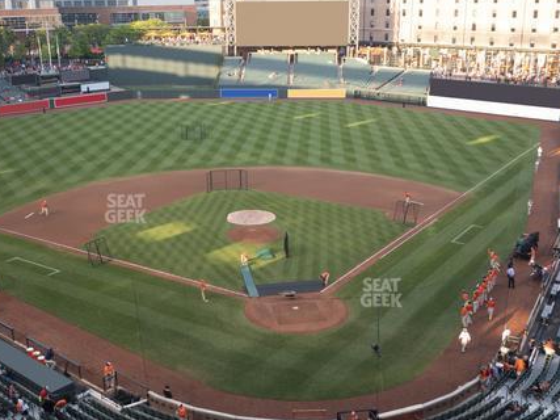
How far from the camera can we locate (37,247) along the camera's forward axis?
1472 inches

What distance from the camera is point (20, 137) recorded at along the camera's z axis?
208 feet

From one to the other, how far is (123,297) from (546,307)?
19101 millimetres

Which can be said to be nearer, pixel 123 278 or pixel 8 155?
pixel 123 278

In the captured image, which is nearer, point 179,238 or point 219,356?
point 219,356

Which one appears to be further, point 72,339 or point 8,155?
point 8,155

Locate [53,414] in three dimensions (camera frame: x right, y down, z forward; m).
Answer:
(-7.10, 6.38, 19.92)

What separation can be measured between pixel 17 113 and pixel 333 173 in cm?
4211

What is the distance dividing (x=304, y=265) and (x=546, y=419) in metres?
16.7

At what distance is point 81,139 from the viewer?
206 ft

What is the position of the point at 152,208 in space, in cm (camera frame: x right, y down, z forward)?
(-860, -13, 4371)

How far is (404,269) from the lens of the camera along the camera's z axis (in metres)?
33.6

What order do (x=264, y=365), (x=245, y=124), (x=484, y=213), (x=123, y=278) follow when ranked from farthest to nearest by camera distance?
(x=245, y=124) > (x=484, y=213) > (x=123, y=278) > (x=264, y=365)

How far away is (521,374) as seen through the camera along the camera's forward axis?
74.9 feet

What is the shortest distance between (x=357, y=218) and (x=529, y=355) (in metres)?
18.1

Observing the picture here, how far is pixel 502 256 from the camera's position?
3544 centimetres

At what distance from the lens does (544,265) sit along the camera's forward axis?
34.0 metres

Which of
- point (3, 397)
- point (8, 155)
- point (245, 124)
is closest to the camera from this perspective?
point (3, 397)

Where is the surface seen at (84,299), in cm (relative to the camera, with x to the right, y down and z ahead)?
(-938, 431, 3077)

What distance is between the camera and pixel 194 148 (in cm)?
5971

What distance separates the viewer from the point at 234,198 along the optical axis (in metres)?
45.3

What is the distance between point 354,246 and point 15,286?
18.3 meters

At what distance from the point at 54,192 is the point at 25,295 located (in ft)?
57.6
